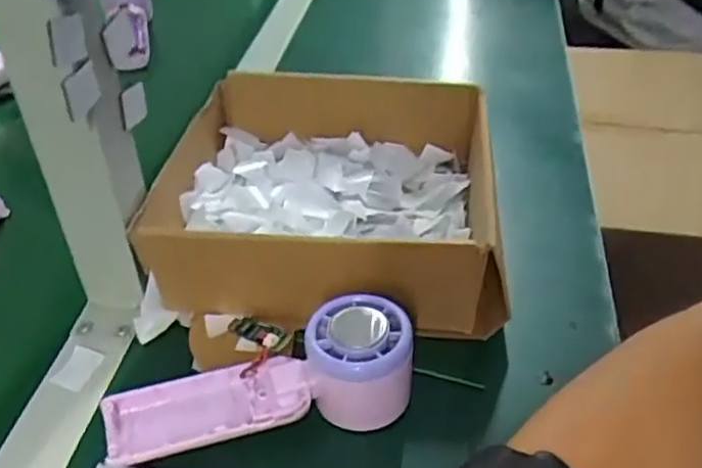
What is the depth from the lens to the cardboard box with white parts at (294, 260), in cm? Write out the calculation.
Edges: (130, 229), (504, 255)
True span across the line of sight ≈ 26.4 cm
Apparent span = √((504 − 130)² + (255 − 229)²) = 375 px
Focal length ≈ 700 px
Distance = focal length × true span / apparent span = 700 × 26.4 / 375 = 49.3 cm
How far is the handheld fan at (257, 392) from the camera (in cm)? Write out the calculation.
Edges: (102, 400), (413, 355)
True span across the line of sight ≈ 16.8 cm
Apparent span = √((413 − 102)² + (400 − 355)²) = 314 px
Distance = focal length × true span / apparent span = 700 × 16.8 / 314 = 37.5 cm
